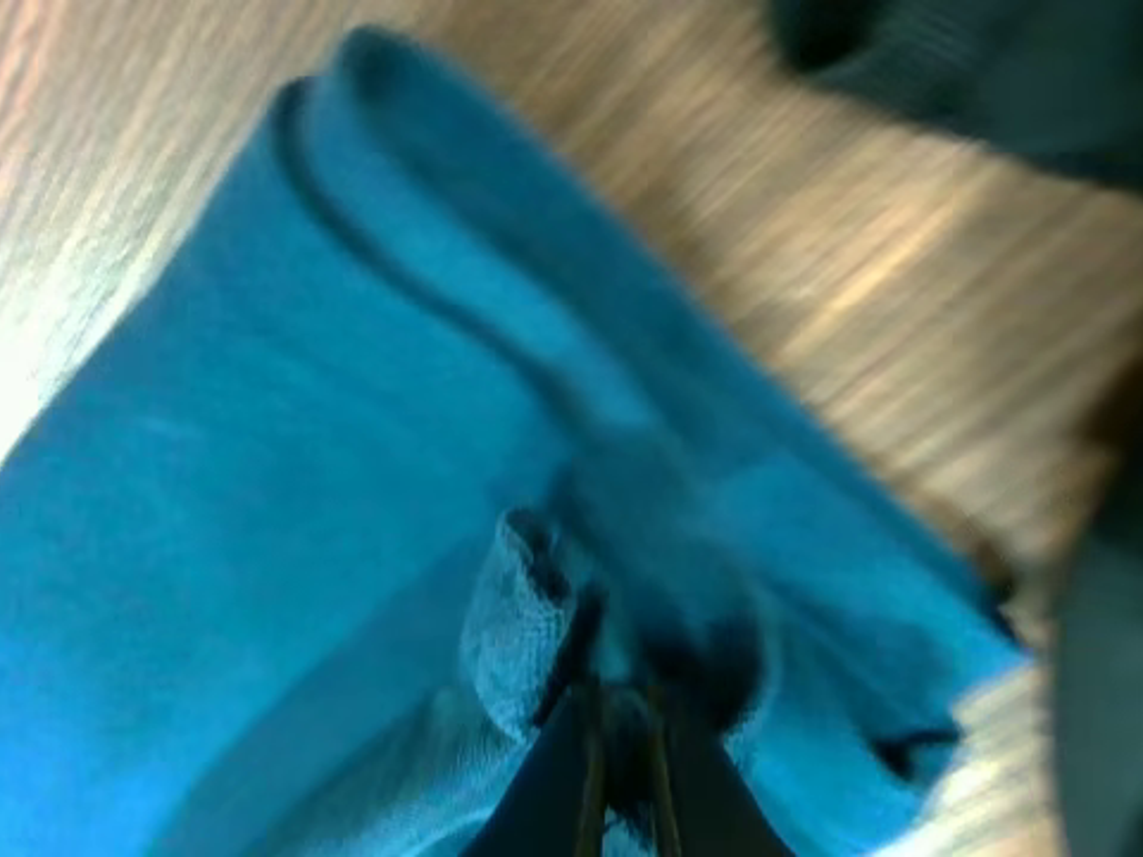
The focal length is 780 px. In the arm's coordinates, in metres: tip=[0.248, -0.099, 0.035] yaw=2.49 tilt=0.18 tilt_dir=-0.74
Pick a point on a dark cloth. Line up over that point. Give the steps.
Dark cloth: pixel (413, 358)
Where the gripper would land: (662, 618)
Gap right in the picture ~ -0.034 m
Gap up in the picture ~ 0.037 m
Picture right, in the arm's axes = (cos(yaw), sin(yaw)) = (cos(2.49), sin(2.49)) = (-0.795, 0.606)
Picture up, in the arm's axes = (-sin(yaw), cos(yaw)) = (-0.606, -0.795)
Move = gap right * picture right + gap up * picture up = -0.034 * (-0.795, 0.606) + 0.037 * (-0.606, -0.795) = (0.005, -0.050) m
Goal = tip + move = (0.248, -0.099) + (0.005, -0.050) = (0.253, -0.149) m
Length of the move = sqrt(0.005**2 + (-0.050)**2) = 0.050 m
Already lined up (within 0.02 m)? 0.050 >= 0.02, so no
